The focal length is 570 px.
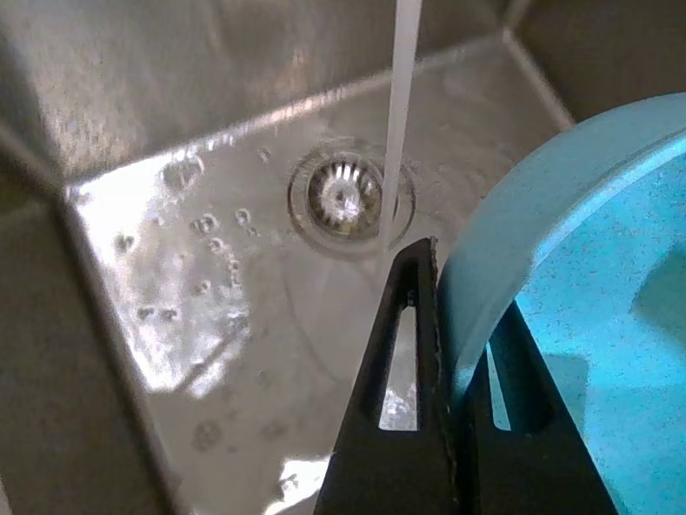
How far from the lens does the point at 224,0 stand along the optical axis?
0.41 m

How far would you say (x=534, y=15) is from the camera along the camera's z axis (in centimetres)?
52.3

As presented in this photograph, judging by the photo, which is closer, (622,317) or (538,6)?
(622,317)

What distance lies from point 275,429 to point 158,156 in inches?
10.27

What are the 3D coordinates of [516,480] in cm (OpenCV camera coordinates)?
(2.4, 3.1, 7.5)

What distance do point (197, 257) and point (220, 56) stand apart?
0.536 feet

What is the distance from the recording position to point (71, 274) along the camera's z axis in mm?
455

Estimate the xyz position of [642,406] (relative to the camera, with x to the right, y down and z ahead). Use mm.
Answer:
(86, 43, 153)

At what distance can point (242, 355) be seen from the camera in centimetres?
46.5

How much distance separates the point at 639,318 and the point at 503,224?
0.243 feet

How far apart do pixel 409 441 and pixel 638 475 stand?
10.4 centimetres

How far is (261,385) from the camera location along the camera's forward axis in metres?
0.46

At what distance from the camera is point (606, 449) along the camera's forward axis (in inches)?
6.04

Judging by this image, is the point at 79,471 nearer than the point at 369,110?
Yes

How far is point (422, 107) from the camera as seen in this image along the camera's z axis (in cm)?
53.5

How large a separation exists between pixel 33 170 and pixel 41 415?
9.17 inches

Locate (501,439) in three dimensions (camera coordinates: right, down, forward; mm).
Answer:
(24, 27, 82)

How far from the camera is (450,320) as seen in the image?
0.344 feet

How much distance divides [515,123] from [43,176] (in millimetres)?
415

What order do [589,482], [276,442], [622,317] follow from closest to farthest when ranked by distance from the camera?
[589,482]
[622,317]
[276,442]

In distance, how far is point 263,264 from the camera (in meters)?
0.49

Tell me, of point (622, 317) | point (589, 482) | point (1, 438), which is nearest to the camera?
point (589, 482)

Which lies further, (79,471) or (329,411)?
(329,411)
